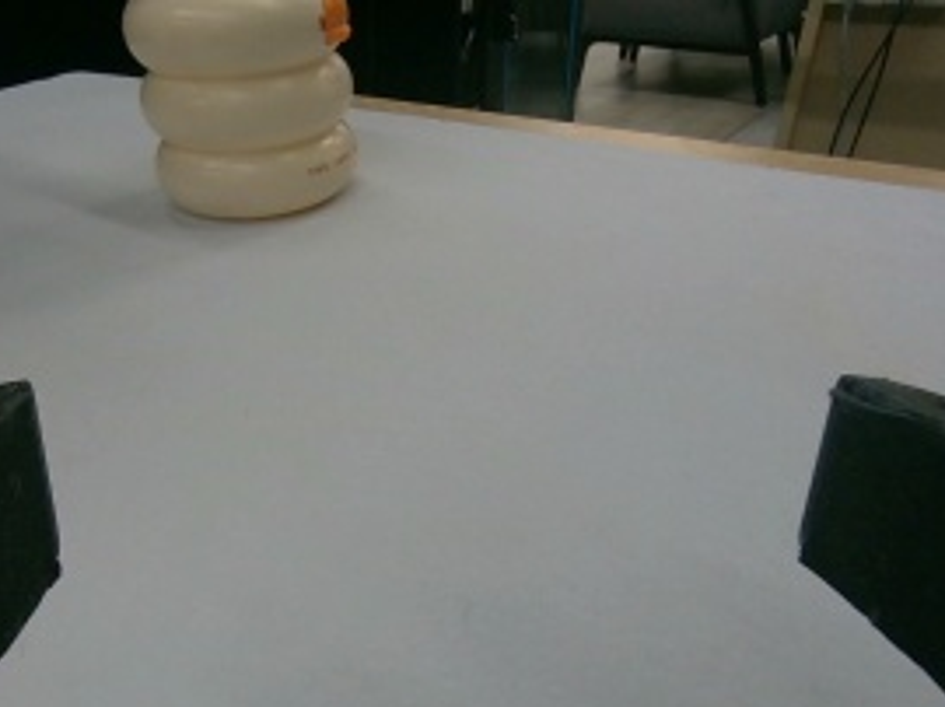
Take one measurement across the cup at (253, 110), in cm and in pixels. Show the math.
Actual size ≈ 9.2 cm
Edges: (145, 110), (344, 110)
Apparent size = 344 − 145 = 199 px
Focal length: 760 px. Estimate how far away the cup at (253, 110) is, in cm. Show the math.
Depth = focal length × actual size ÷ apparent size = 760 × 9.2 ÷ 199 = 35.1 cm
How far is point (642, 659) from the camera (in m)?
0.16
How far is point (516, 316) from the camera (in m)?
0.28
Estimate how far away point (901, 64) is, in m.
1.22
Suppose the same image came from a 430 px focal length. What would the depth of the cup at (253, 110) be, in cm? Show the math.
Depth = focal length × actual size ÷ apparent size = 430 × 9.2 ÷ 199 = 19.9 cm
